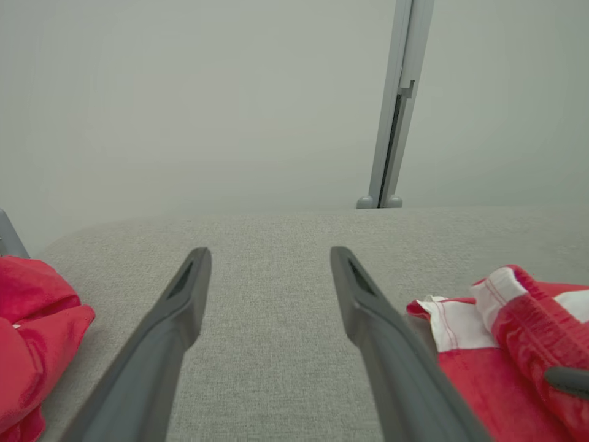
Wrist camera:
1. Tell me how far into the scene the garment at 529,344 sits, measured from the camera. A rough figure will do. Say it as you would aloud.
Seventeen centimetres.
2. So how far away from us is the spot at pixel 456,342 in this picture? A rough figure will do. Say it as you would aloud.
Twenty-one centimetres.
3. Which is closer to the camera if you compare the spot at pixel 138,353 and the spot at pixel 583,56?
The spot at pixel 138,353.
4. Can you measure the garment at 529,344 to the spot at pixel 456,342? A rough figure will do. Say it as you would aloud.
Five centimetres.
